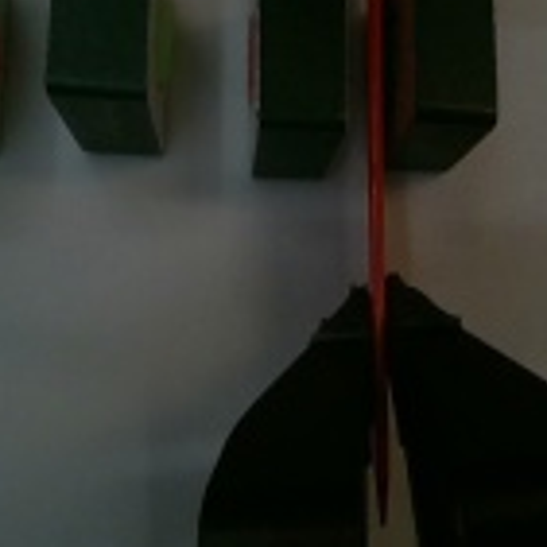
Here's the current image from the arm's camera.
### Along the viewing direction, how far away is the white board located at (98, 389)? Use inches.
6.0 in.

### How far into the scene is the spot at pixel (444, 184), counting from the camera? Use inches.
6.2 in.

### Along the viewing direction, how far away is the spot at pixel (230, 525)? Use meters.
0.074 m.

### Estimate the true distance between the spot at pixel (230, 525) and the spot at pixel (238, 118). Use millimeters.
101 mm.

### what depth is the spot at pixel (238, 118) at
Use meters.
0.160 m.

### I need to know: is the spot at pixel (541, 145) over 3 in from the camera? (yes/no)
Yes.

